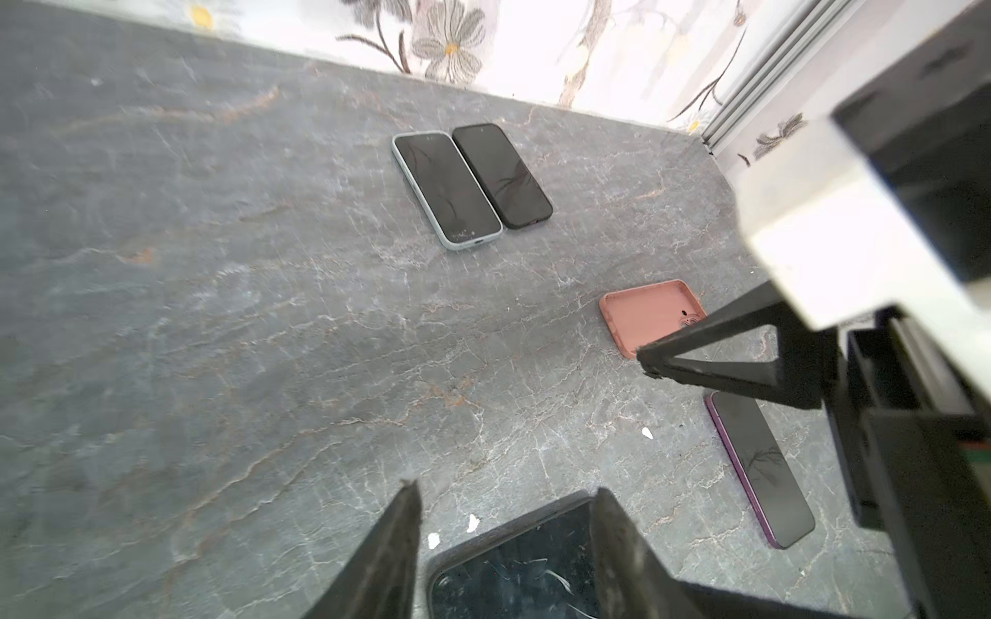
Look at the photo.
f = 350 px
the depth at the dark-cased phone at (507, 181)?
42.6 cm, roughly.
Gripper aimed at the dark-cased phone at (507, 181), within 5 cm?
Yep
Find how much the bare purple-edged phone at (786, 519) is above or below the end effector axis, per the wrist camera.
Offset is 25.1 cm down.
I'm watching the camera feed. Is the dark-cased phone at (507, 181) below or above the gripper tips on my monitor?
In the photo, the dark-cased phone at (507, 181) is above the gripper tips.
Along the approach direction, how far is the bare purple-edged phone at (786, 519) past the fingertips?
About 15.8 cm, forward only.
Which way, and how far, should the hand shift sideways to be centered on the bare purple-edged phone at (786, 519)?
Maybe 28.6 cm right.
